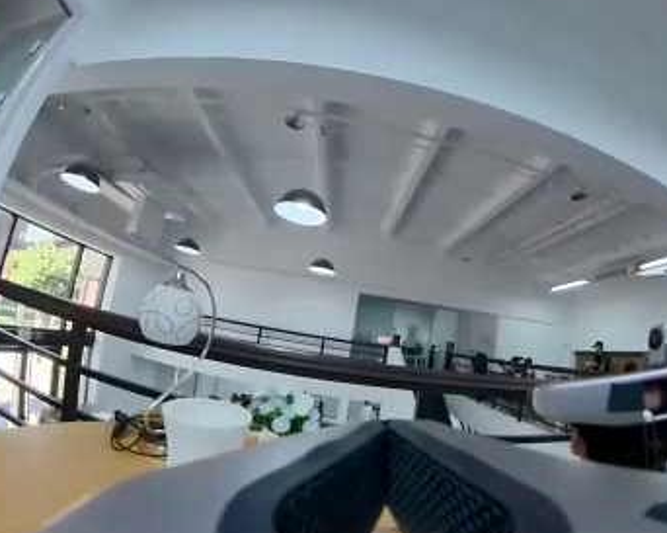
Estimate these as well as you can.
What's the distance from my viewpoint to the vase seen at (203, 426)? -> 0.20 metres
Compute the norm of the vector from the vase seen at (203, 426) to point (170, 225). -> 6.37 metres
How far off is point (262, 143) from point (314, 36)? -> 2.79 metres
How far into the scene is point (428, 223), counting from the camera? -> 5.35 metres
